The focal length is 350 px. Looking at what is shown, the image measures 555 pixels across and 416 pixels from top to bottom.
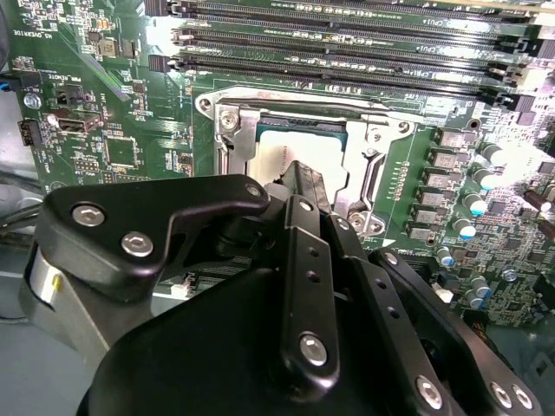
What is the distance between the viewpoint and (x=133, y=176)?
0.186 meters

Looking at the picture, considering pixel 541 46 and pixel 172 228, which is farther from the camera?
pixel 541 46

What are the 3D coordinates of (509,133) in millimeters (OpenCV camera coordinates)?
(108, -34, 158)

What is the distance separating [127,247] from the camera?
70mm

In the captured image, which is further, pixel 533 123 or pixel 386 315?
pixel 533 123

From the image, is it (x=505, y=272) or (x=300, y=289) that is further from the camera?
(x=505, y=272)

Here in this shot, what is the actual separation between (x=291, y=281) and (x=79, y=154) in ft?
0.517

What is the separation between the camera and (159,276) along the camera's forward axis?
73 mm

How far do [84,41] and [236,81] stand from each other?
0.071 metres

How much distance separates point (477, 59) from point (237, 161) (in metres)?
0.114

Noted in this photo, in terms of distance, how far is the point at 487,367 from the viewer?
3.27 inches

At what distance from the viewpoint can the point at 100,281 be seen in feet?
0.223

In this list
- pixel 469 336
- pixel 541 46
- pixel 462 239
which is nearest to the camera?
pixel 469 336

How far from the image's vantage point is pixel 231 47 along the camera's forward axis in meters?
0.148

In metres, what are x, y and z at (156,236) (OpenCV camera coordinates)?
(-0.026, 0.007, 0.076)

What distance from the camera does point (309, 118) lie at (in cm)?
15.9

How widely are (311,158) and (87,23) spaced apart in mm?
117

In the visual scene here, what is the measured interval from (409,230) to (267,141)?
0.292ft

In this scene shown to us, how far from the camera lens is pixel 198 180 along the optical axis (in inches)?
4.04

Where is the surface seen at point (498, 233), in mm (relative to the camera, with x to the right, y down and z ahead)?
(120, 15, 184)

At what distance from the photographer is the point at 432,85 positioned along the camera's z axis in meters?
0.149

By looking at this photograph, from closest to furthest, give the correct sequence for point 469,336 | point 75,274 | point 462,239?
point 75,274
point 469,336
point 462,239

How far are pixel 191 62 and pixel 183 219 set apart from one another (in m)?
0.094
